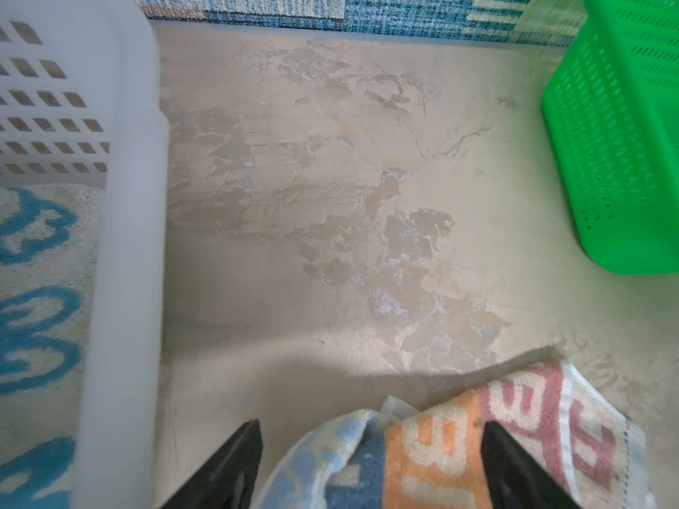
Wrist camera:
Q1. Per the end effector's camera, does it need to go up or down to point at the white basket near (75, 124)?
A1. up

Q2. How far left or right of the fingertips is the white basket? In metres, please. Count right as positive.
A2. -0.157

Q3. In the approach direction, what's the distance between the fingertips and the white basket? In metres, please.
A3. 0.105

